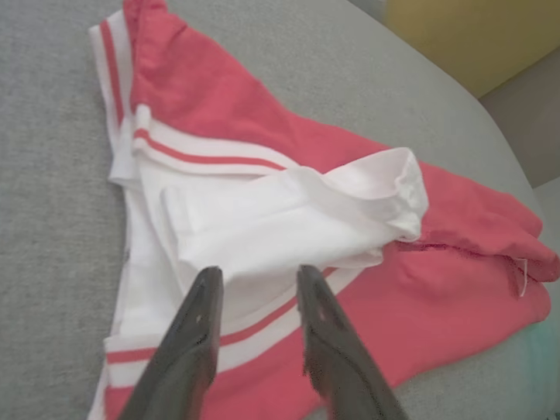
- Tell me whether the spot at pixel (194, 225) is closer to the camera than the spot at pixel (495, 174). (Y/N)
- Y
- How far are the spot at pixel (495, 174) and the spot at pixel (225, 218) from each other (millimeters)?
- 431 millimeters
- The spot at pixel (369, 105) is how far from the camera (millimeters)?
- 307 millimeters
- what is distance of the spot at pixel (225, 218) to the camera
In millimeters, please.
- 145 millimeters
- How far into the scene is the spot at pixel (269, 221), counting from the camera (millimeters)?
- 150 millimeters
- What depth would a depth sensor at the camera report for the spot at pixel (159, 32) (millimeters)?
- 145 millimeters
